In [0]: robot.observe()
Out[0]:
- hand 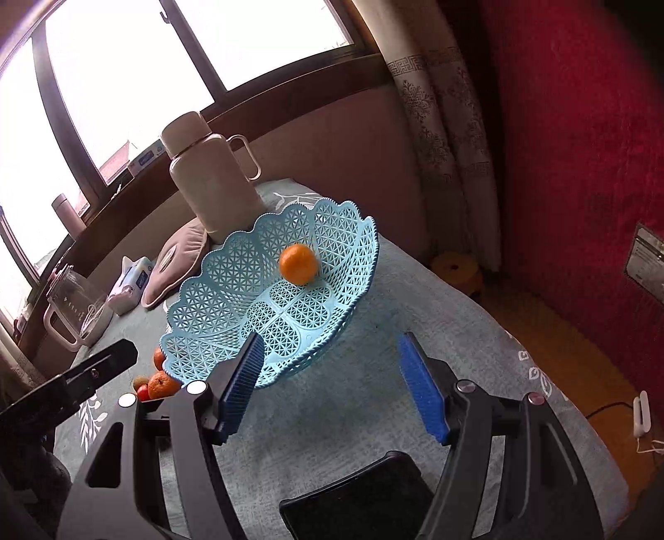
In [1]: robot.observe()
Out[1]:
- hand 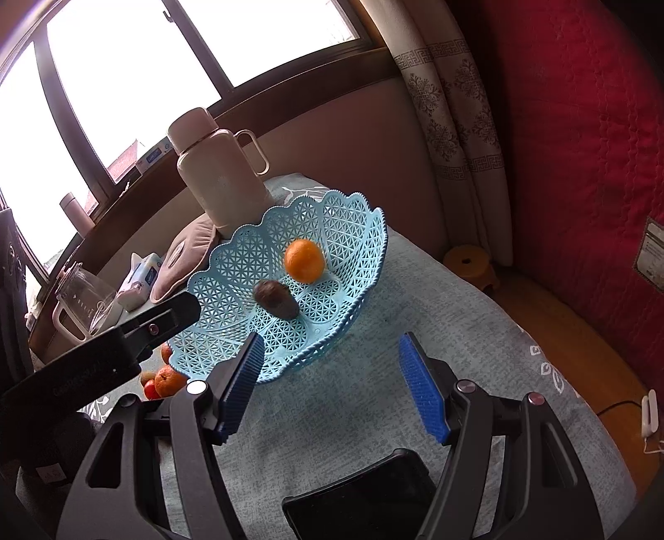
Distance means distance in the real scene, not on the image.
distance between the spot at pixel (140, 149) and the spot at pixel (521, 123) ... 49 inches.
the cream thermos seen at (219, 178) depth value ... 15 inches.
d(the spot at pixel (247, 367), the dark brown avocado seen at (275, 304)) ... 4 inches.
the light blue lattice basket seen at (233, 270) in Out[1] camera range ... 11 inches.
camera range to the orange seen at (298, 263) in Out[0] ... 9 inches.
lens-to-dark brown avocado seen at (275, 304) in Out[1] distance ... 8 inches.
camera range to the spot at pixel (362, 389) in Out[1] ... 6 inches.
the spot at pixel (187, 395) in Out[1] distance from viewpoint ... 3 inches.
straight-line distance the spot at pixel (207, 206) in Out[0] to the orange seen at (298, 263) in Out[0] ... 11 inches.
